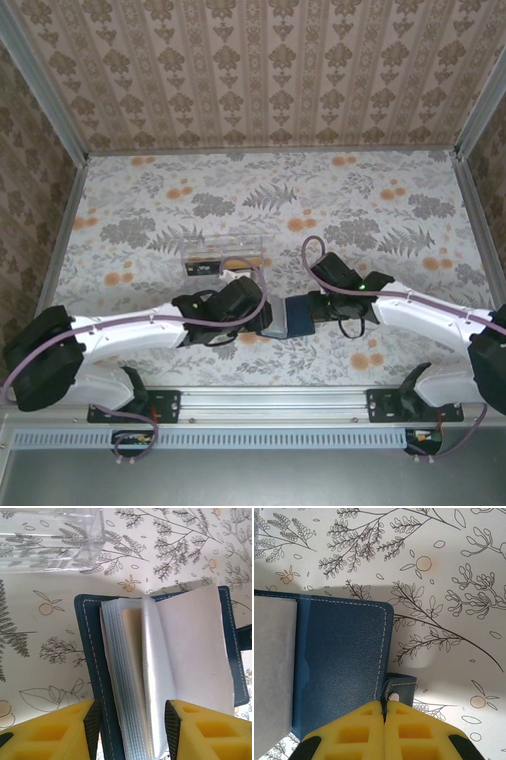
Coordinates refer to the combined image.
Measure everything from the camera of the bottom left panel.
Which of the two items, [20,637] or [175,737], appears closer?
[175,737]

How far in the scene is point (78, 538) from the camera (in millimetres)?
145

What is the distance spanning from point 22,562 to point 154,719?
0.124m

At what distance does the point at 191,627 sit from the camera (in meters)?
0.138

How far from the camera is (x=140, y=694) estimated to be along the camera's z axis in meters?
0.107

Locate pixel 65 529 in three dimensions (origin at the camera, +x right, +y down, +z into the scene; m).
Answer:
(-0.042, -0.072, 0.142)

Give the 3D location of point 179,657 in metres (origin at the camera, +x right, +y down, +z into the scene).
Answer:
(0.036, 0.016, 0.138)

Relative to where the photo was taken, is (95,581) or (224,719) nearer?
(224,719)

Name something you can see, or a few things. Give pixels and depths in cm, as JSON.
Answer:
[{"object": "pale beige card", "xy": [132, 623], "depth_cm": 10.9}, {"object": "white page", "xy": [190, 649], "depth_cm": 13.8}]

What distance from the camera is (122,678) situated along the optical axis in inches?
4.27

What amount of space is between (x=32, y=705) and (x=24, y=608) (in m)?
0.062

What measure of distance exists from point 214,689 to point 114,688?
0.236 feet

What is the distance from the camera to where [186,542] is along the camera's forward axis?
186 mm

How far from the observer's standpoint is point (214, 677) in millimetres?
138

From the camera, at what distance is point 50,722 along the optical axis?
7.1 cm

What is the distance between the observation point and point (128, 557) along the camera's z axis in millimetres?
161

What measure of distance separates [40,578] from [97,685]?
8.0 cm

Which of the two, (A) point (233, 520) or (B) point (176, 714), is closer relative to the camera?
(B) point (176, 714)
